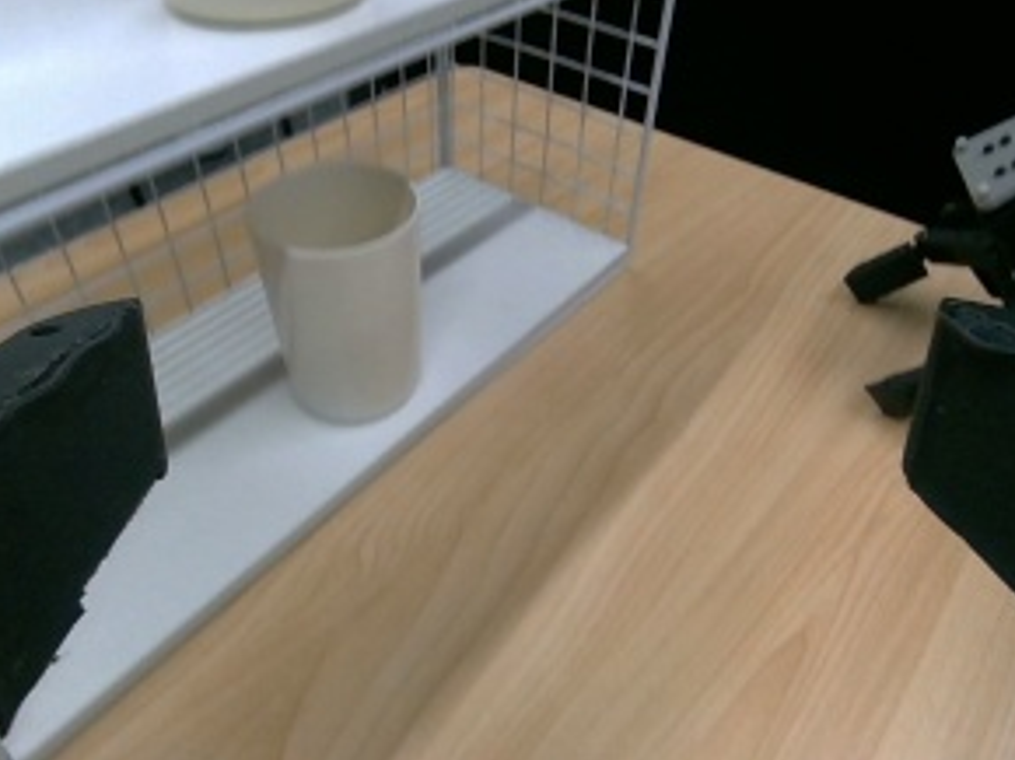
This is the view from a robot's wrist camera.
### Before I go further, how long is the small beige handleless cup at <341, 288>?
approx. 11.7 cm

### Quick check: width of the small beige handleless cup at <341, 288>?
approx. 6.7 cm

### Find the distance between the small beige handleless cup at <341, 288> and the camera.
approx. 30.2 cm

